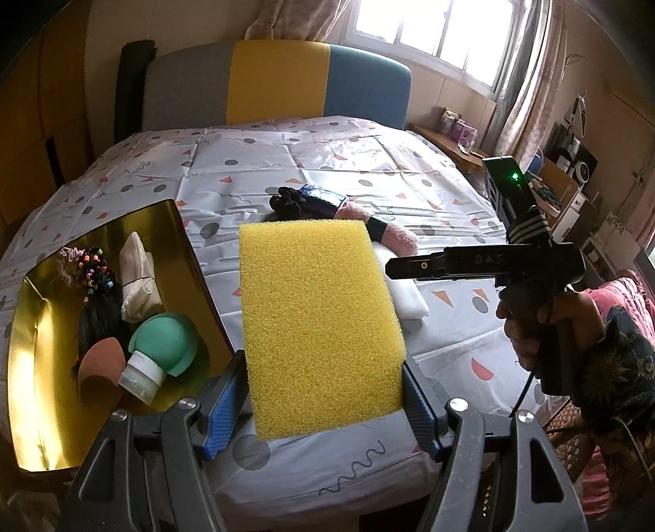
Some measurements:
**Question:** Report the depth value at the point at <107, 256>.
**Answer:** about 255 millimeters

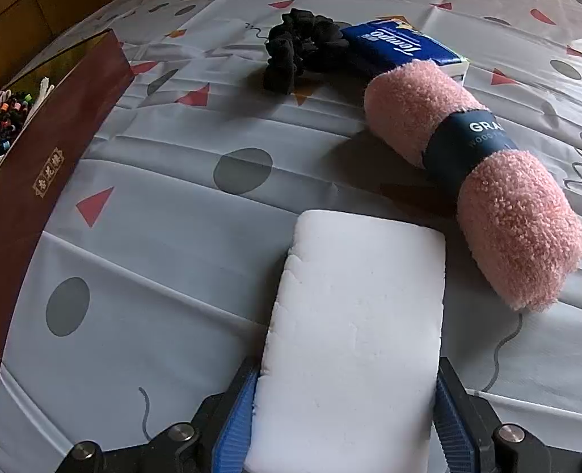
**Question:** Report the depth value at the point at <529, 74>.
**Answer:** about 200 millimeters

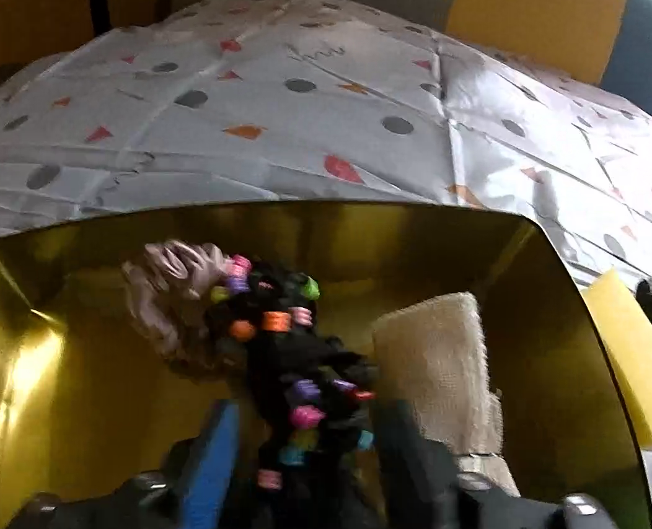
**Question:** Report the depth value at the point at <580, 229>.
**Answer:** about 277 millimeters

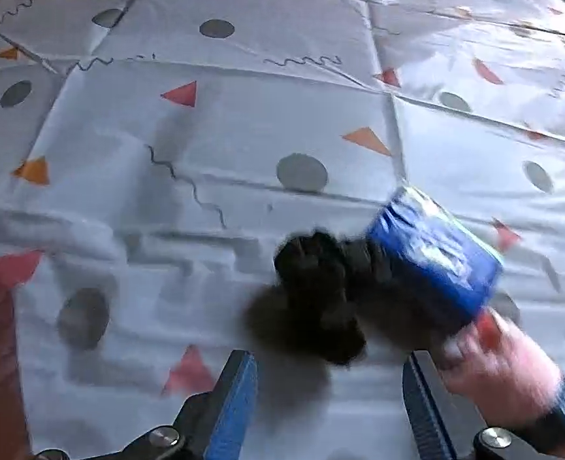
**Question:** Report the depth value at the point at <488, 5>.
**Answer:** about 414 millimeters

